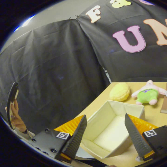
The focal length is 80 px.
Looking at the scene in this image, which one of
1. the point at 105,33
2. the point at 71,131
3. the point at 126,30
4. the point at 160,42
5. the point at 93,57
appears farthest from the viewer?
the point at 93,57

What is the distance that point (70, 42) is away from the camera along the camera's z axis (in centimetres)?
78.5

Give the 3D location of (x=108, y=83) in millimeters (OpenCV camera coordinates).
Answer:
(349, 5, 1031)

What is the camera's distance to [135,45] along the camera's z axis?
1.670ft

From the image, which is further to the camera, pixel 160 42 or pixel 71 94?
pixel 71 94

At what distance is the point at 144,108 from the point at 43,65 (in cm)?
91.8

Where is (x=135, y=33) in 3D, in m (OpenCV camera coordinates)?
(0.412, -0.554, 0.428)

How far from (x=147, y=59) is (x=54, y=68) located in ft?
2.95

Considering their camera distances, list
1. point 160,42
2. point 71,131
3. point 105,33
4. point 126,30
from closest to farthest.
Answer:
point 71,131
point 160,42
point 126,30
point 105,33

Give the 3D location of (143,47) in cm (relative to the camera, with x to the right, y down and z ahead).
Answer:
(49.8, -39.7, 45.0)

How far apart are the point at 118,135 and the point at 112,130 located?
0.180 ft

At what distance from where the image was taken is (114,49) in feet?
2.37

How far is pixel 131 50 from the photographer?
22.59 inches

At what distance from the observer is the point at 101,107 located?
0.34m

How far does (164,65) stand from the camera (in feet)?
1.16

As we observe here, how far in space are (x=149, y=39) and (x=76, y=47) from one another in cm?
79.2

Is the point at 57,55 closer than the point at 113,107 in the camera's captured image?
No

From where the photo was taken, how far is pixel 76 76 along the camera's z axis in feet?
2.70

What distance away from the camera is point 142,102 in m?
0.32

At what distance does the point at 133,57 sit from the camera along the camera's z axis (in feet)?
1.95

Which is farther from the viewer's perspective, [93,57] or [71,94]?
[93,57]

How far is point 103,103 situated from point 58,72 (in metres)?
0.55

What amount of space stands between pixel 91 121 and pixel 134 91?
0.45 meters
